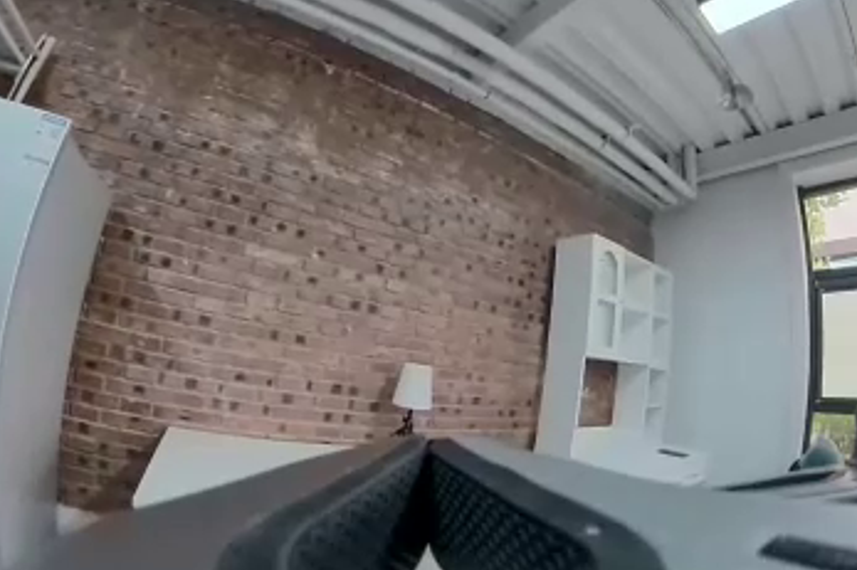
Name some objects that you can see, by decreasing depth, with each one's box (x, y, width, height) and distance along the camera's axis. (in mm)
white shelf unit: [536, 234, 136, 227], 1950 mm
white table lamp: [393, 363, 39, 74], 1462 mm

